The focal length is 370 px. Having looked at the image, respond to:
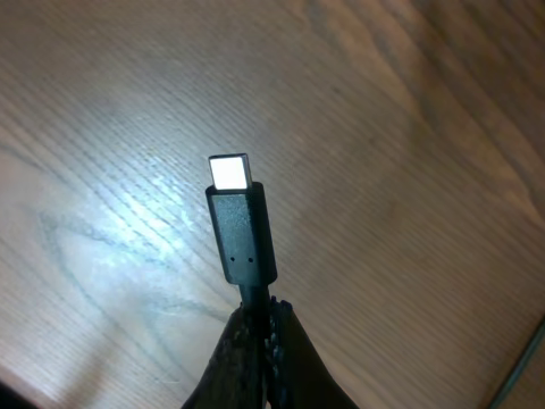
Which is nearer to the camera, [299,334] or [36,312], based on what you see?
[299,334]

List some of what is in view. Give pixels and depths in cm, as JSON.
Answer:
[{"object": "charger", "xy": [240, 232], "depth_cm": 8.5}]

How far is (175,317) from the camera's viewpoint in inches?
10.87

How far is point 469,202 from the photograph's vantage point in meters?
0.235

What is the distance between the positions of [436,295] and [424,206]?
0.214ft

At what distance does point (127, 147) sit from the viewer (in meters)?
0.239

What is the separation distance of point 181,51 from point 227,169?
0.547 feet

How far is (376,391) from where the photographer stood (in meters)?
0.282

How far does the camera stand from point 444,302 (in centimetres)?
25.6

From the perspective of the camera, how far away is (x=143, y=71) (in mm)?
224

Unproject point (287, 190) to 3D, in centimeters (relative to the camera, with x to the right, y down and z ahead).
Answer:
(1.0, -0.9, 24.0)

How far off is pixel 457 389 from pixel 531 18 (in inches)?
9.66

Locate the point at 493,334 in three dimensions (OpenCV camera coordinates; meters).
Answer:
(0.152, 0.089, 0.261)

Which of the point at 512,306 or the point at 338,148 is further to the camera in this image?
the point at 512,306

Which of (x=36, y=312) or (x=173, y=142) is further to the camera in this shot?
(x=36, y=312)

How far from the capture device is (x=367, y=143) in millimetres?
228

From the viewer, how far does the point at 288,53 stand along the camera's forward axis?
0.216 meters

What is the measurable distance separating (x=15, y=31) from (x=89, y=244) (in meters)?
0.148
